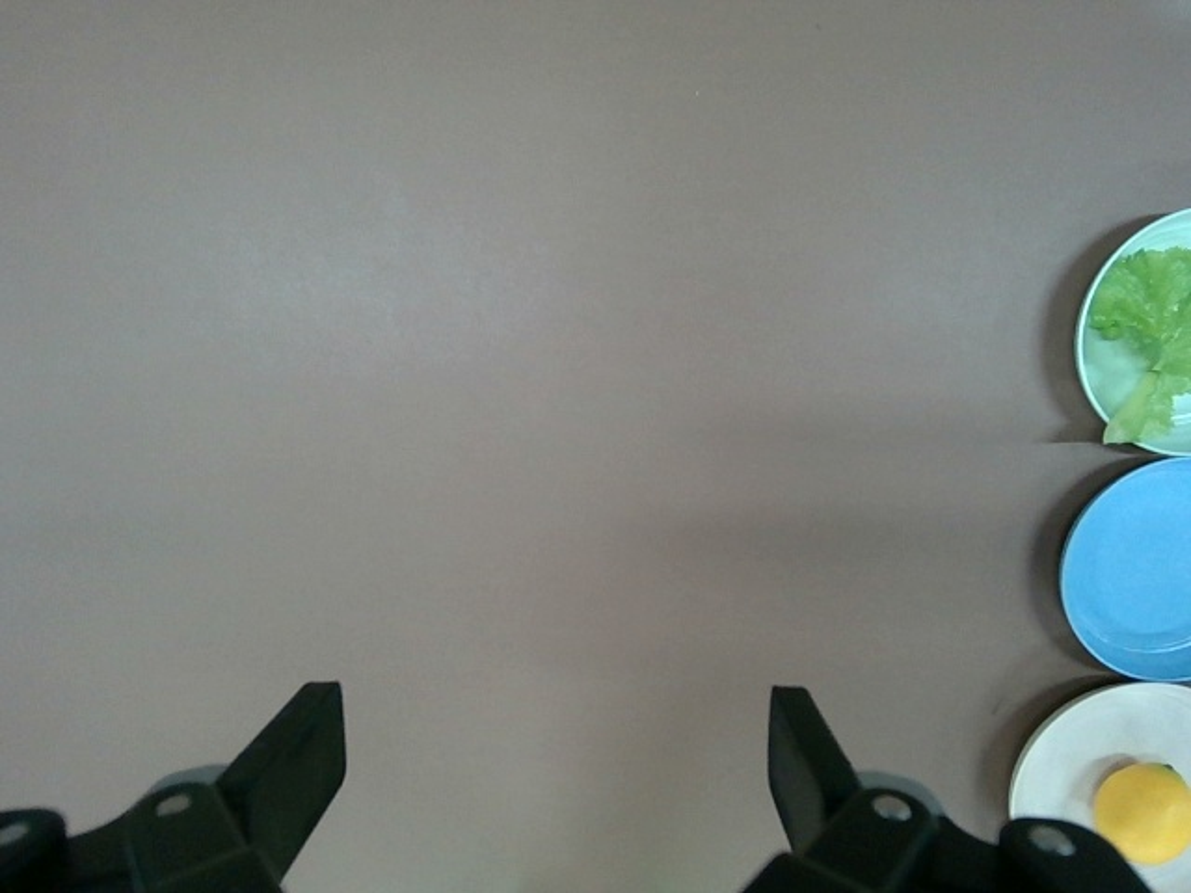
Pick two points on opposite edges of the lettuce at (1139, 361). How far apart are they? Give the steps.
Physical size ≈ 15.1 cm
Opposite edges: (1139, 252), (1139, 439)
Size in pixels = 439 - 252 = 187 px
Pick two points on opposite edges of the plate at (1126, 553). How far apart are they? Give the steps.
Physical size ≈ 17.6 cm
Opposite edges: (1124, 475), (1124, 674)
Size in pixels = 674 - 475 = 199 px
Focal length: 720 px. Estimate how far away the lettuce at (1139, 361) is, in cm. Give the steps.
Distance = focal length × physical size / size in pixels = 720 × 15.1 / 187 = 58.1 cm
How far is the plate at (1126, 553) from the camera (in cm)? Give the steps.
Distance = focal length × physical size / size in pixels = 720 × 17.6 / 199 = 63.7 cm
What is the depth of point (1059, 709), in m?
0.63
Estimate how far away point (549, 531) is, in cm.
62.5
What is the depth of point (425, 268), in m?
0.59
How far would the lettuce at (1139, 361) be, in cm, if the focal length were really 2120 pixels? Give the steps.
Distance = focal length × physical size / size in pixels = 2120 × 15.1 / 187 = 171.2 cm
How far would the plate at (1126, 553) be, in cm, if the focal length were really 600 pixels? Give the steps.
Distance = focal length × physical size / size in pixels = 600 × 17.6 / 199 = 53.1 cm
